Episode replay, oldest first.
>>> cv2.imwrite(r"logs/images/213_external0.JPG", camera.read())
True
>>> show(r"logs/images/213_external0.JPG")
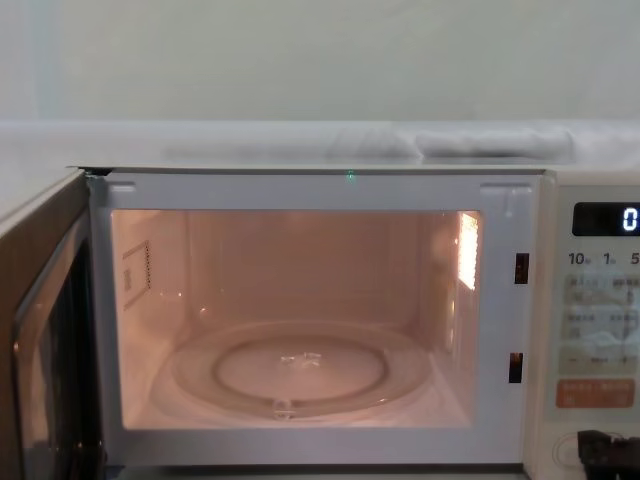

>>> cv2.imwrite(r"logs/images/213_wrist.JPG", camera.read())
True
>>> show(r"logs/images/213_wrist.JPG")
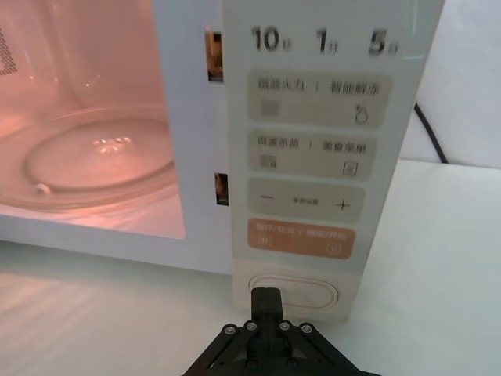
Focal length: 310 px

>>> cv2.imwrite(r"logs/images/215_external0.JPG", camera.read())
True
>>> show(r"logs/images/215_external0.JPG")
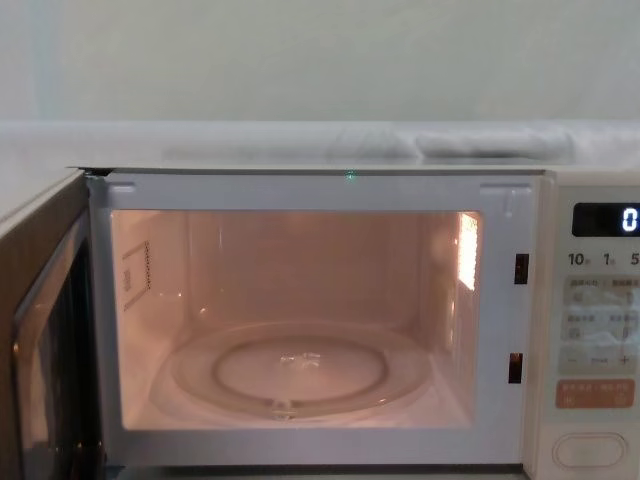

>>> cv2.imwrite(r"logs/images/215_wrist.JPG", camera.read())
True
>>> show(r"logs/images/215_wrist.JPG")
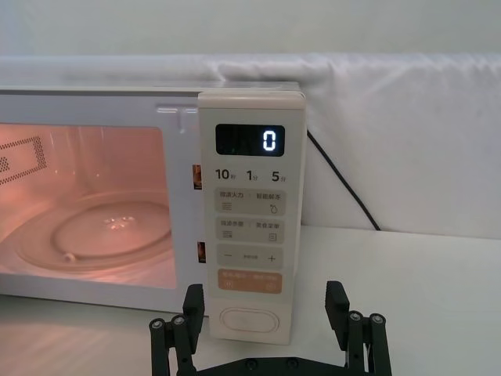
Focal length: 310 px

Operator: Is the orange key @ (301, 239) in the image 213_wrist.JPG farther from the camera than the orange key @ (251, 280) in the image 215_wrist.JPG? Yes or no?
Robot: No.
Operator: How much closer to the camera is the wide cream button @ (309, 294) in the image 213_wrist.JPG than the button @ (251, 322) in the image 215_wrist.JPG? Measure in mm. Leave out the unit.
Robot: 97
